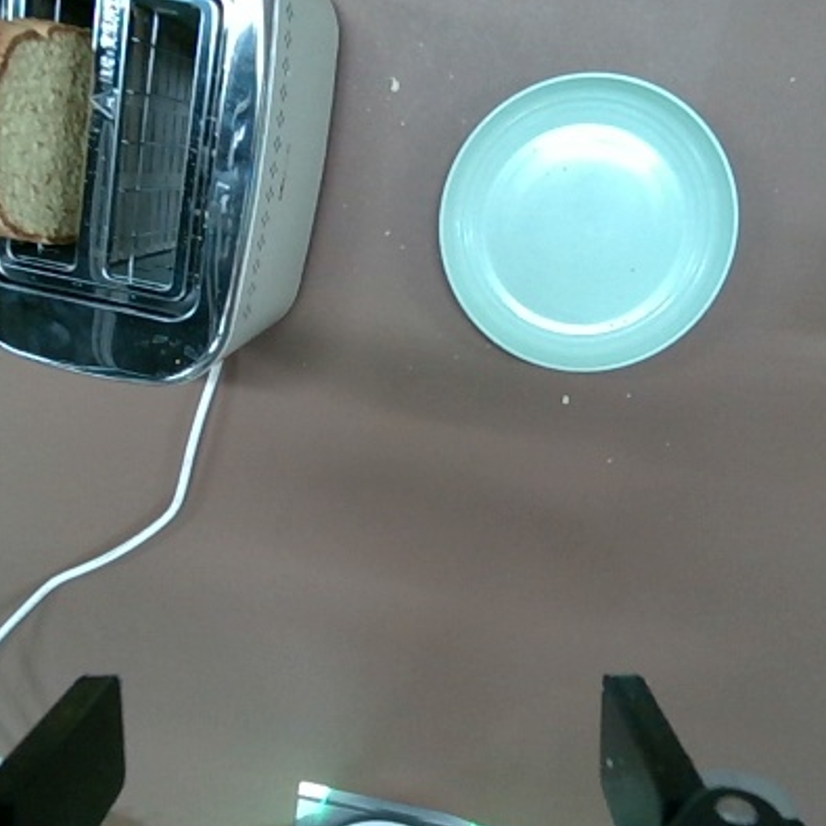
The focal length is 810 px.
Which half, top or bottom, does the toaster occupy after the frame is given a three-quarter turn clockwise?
bottom
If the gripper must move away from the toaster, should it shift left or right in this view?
right
